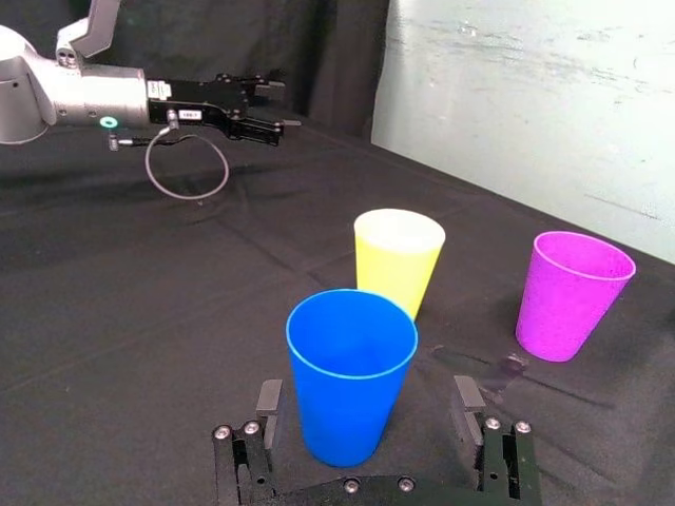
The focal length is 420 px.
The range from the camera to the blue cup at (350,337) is 241 mm.
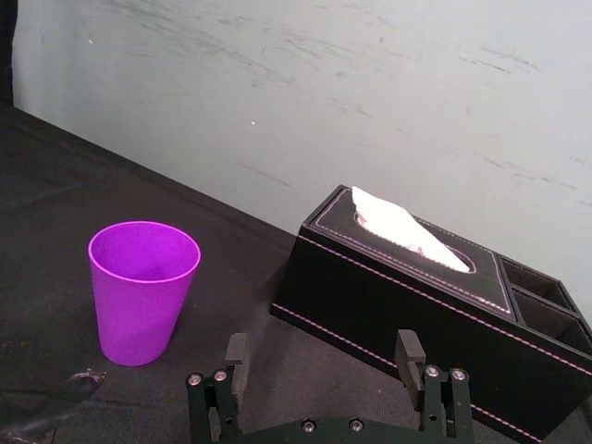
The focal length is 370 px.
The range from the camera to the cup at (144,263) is 260 mm.
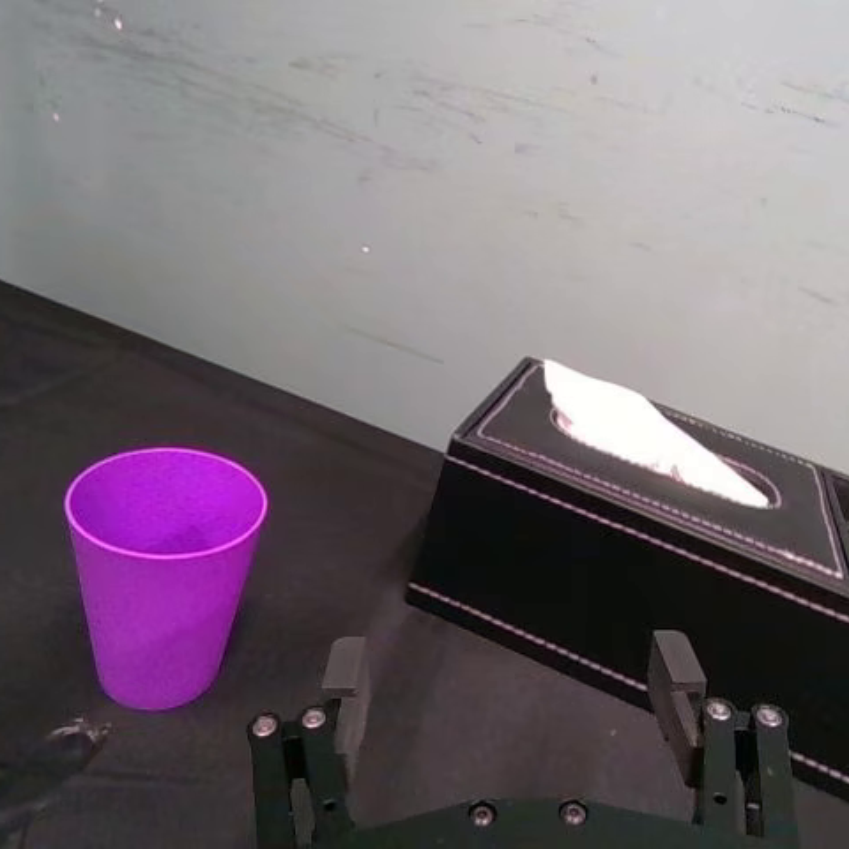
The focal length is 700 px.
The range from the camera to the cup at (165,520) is 274 mm.
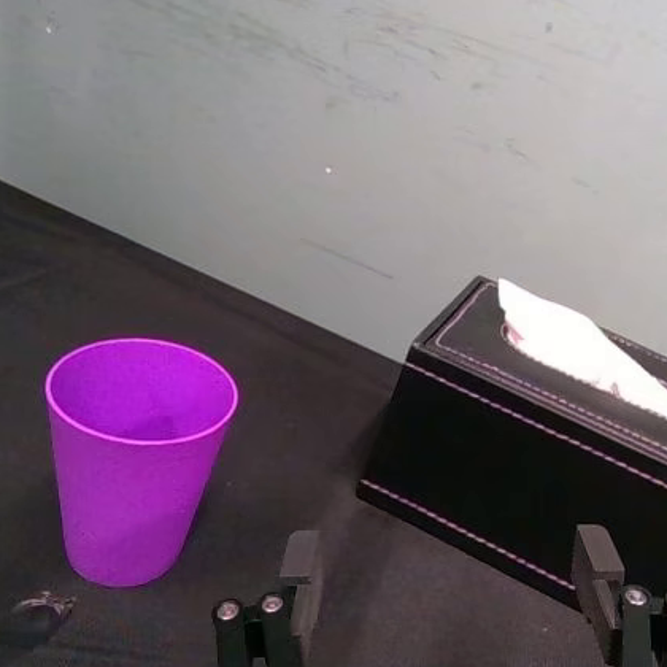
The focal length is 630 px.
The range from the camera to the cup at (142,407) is 260 mm.
